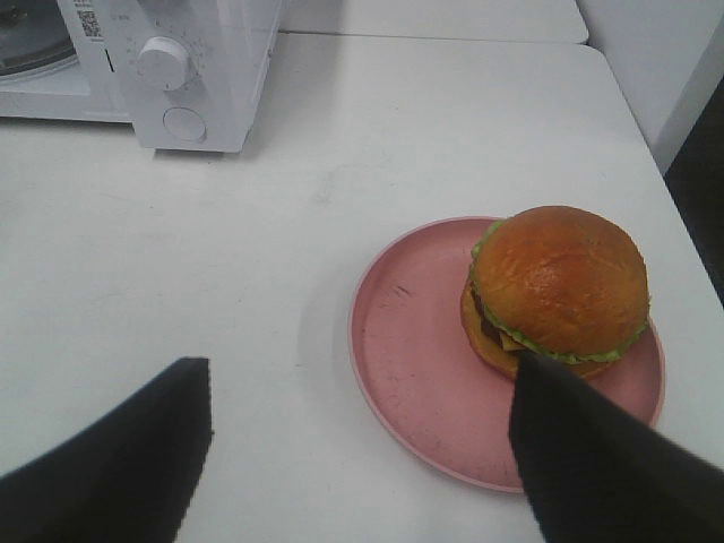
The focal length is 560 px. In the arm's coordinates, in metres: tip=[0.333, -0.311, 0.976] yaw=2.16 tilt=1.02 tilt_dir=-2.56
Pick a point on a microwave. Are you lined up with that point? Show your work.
Microwave: pixel (174, 68)
Going straight down, the gripper lands: below the image
Gap right in the image ≈ -0.135 m
Gap up in the image ≈ 0.329 m
Image right, in the arm's axes = (cos(yaw), sin(yaw)) = (cos(2.16), sin(2.16)) = (-0.556, 0.831)
Image up, in the arm's axes = (-sin(yaw), cos(yaw)) = (-0.831, -0.556)
Move = gap right × image right + gap up × image up = -0.135 × (-0.556, 0.831) + 0.329 × (-0.831, -0.556) = (-0.198, -0.295) m
Target = tip + move = (0.333, -0.311) + (-0.198, -0.295) = (0.135, -0.606) m
Length of the move = √((-0.198)² + (-0.295)²) = 0.355 m
Lined up (within 0.02 m)? 0.355 ≥ 0.02, so no
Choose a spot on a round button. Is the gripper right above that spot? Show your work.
Round button: pixel (184, 123)
Going straight down, the gripper lands: below the image
Gap right in the image ≈ -0.143 m
Gap up in the image ≈ 0.342 m
Image right, in the arm's axes = (cos(yaw), sin(yaw)) = (cos(2.16), sin(2.16)) = (-0.556, 0.831)
Image up, in the arm's axes = (-sin(yaw), cos(yaw)) = (-0.831, -0.556)
Move = gap right × image right + gap up × image up = -0.143 × (-0.556, 0.831) + 0.342 × (-0.831, -0.556) = (-0.205, -0.309) m
Target = tip + move = (0.333, -0.311) + (-0.205, -0.309) = (0.128, -0.620) m
Length of the move = √((-0.205)² + (-0.309)²) = 0.371 m
Lined up (within 0.02 m)? 0.371 ≥ 0.02, so no
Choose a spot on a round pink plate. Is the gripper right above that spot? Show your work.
Round pink plate: pixel (428, 389)
Going straight down, the gripper lands: below the image
Gap right in the image ≈ 0.055 m
Gap up in the image ≈ 0.108 m
Image right, in the arm's axes = (cos(yaw), sin(yaw)) = (cos(2.16), sin(2.16)) = (-0.556, 0.831)
Image up, in the arm's axes = (-sin(yaw), cos(yaw)) = (-0.831, -0.556)
Move = gap right × image right + gap up × image up = 0.055 × (-0.556, 0.831) + 0.108 × (-0.831, -0.556) = (-0.120, -0.014) m
Target = tip + move = (0.333, -0.311) + (-0.120, -0.014) = (0.213, -0.325) m
Length of the move = √((-0.120)² + (-0.014)²) = 0.121 m
Lined up (within 0.02 m)? 0.121 ≥ 0.02, so no
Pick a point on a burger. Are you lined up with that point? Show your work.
Burger: pixel (557, 287)
Going straight down, the gripper lands: below the image
Gap right in the image ≈ 0.117 m
Gap up in the image ≈ 0.127 m
Image right, in the arm's axes = (cos(yaw), sin(yaw)) = (cos(2.16), sin(2.16)) = (-0.556, 0.831)
Image up, in the arm's axes = (-sin(yaw), cos(yaw)) = (-0.831, -0.556)
Move = gap right × image right + gap up × image up = 0.117 × (-0.556, 0.831) + 0.127 × (-0.831, -0.556) = (-0.171, 0.027) m
Target = tip + move = (0.333, -0.311) + (-0.171, 0.027) = (0.162, -0.284) m
Length of the move = √((-0.171)² + 0.027²) = 0.173 m
Lined up (within 0.02 m)? 0.173 ≥ 0.02, so no
